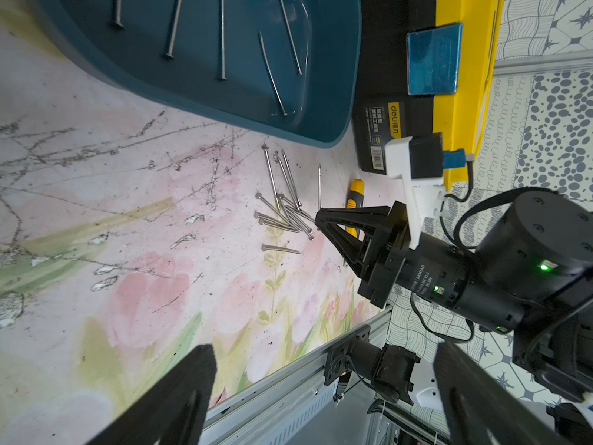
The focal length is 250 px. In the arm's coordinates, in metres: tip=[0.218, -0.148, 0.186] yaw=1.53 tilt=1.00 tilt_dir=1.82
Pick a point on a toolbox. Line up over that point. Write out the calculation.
Toolbox: at (392, 113)
Where the gripper would land: (135, 259)
Offset right in the picture ≈ 0.308 m
Offset up in the picture ≈ 0.125 m
Picture right, in the arm's axes = (cos(yaw), sin(yaw)) = (cos(1.53), sin(1.53)) = (0.041, 0.999)
Picture up, in the arm's axes = (-sin(yaw), cos(yaw)) = (-0.999, 0.041)
Move = offset right × picture right + offset up × picture up = 0.308 × (0.041, 0.999) + 0.125 × (-0.999, 0.041) = (-0.112, 0.313) m
Goal = tip + move = (0.218, -0.148) + (-0.112, 0.313) = (0.106, 0.165) m
Length of the move = √((-0.112)² + 0.313²) = 0.332 m
Lined up to begin with (within 0.02 m)? 0.332 ≥ 0.02, so no
